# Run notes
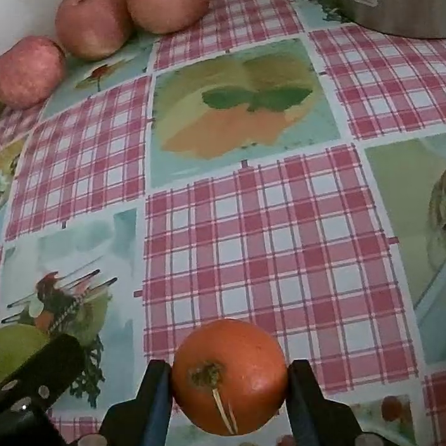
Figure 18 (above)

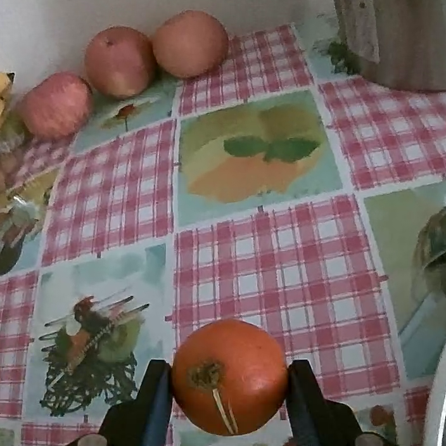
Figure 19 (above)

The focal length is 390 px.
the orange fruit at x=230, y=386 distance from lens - 10.2 cm
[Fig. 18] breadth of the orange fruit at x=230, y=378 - 3.3 cm
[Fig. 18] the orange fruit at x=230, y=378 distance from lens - 10.2 cm
